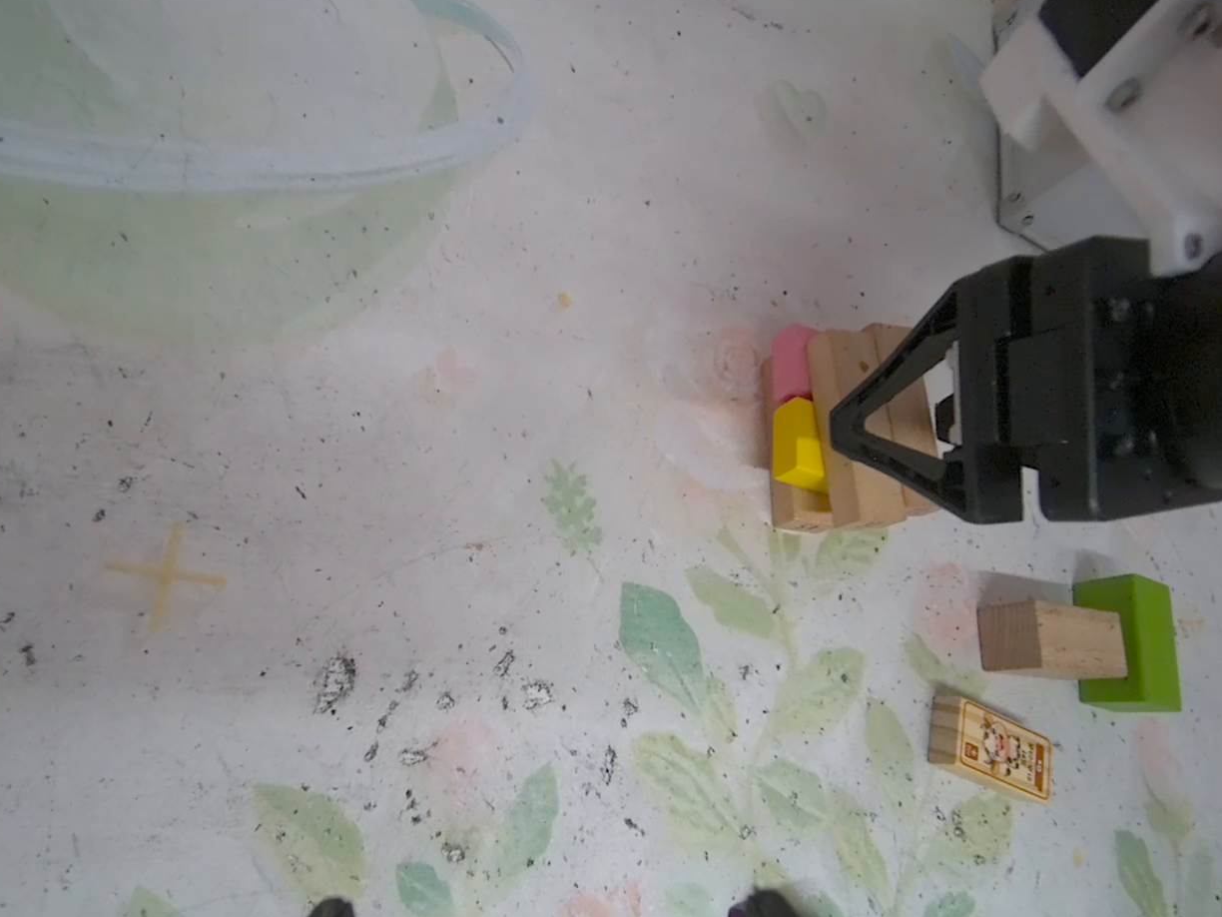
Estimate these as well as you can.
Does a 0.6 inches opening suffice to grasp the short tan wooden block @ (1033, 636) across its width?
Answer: nope
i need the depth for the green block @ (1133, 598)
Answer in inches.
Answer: 13
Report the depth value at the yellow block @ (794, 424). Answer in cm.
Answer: 28
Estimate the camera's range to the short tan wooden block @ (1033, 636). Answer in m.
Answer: 0.31
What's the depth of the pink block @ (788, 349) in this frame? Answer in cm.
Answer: 29
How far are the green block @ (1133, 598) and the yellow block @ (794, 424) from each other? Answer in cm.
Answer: 21
